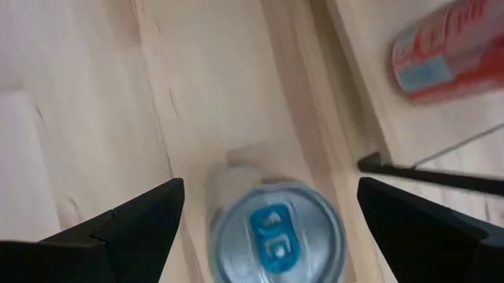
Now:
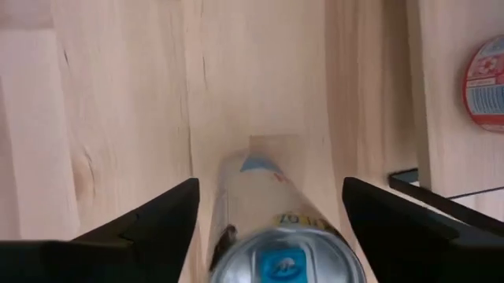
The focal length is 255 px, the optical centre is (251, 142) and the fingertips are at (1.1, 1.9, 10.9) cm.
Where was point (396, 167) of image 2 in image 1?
[361, 155]
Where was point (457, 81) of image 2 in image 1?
[387, 70]
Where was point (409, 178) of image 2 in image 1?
[375, 161]
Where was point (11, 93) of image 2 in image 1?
out of view
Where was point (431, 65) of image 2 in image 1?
[365, 66]
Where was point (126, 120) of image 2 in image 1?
[106, 160]
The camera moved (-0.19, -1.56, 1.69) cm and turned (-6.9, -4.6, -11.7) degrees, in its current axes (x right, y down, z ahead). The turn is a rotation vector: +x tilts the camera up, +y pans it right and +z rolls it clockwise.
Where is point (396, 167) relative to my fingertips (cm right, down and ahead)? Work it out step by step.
Match in image 1: (361, 155)
Lens distortion: small
Without the rotation = (361, 155) rotated by (6.9, 4.6, 11.7) degrees = (384, 149)
Disparity in y = 149 - 167 = -18 px
Pixels from centre = 149 - 142 = 7 px
Depth = (focal length × move down - pixels from centre × move ahead) / disparity = (255 × (-1.56) - 7 × 1.69) / (-18) = (-397.8 - 11.83) / (-18) = -409.63 / (-18) = 22.8 cm
Right of the camera = (x - centre x) × depth / focal length = (396 - 251) × 22.8 / 255 = 13.0 cm
Down from the camera = (y - centre y) × depth / focal length = (167 - 142) × 22.8 / 255 = 2.2 cm
Offset = (right, down, depth) - fingertips = (13.0, 2.2, 22.8) - (1.1, 1.9, 10.9) = (11.9, 0.3, 11.9) cm
If I closed now, would that point be between the fingertips? no
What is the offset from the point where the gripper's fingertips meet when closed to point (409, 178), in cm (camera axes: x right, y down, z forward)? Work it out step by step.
Match in image 1: (375, 161)
Lens distortion: small
Without the rotation = (375, 161) rotated by (6.9, 4.6, 11.7) degrees = (397, 158)
Disparity in y = 158 - 178 = -20 px
Pixels from centre = 158 - 142 = 16 px
Depth = (focal length × move down - pixels from centre × move ahead) / disparity = (255 × (-1.56) - 16 × 1.69) / (-20) = (-397.8 - 27.04) / (-20) = -424.84 / (-20) = 21.2 cm
Right of the camera ≈ 13.3 cm
Down from the camera ≈ 3.1 cm
Offset = (right, down, depth) - fingertips = (13.3, 3.1, 21.2) - (1.1, 1.9, 10.9) = (12.2, 1.2, 10.3) cm
If I closed now, would that point be between the fingertips? no
